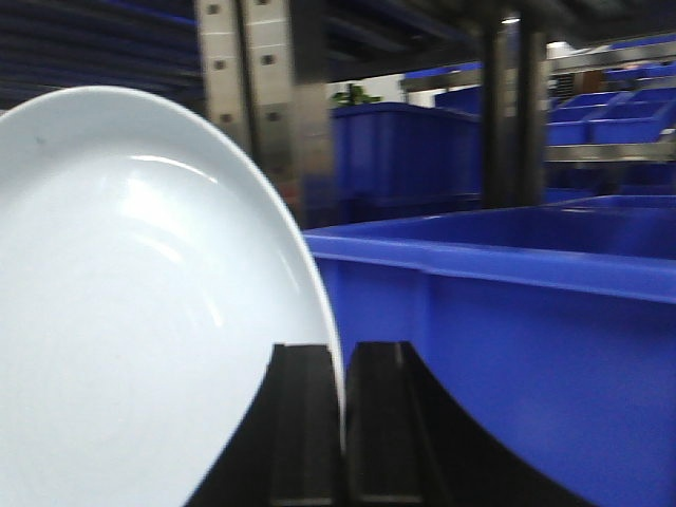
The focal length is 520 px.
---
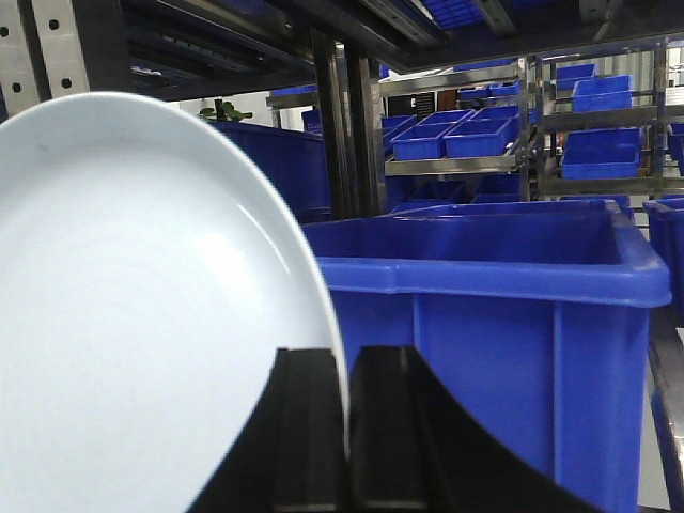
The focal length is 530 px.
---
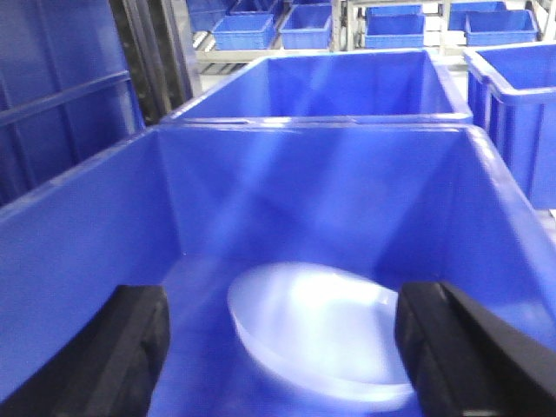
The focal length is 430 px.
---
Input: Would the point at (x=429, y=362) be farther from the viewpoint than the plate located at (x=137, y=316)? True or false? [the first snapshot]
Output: True
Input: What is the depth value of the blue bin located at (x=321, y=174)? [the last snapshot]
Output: Roughly 463 millimeters
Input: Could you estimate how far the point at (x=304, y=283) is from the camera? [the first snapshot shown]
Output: Roughly 154 millimeters
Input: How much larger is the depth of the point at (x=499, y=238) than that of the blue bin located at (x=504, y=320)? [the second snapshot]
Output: Roughly 438 millimeters
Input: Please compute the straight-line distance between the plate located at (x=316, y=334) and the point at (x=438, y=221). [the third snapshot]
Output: Roughly 171 millimeters
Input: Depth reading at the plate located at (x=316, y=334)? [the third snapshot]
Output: Roughly 418 millimeters
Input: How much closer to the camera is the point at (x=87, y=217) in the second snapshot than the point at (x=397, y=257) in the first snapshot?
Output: 138 millimeters
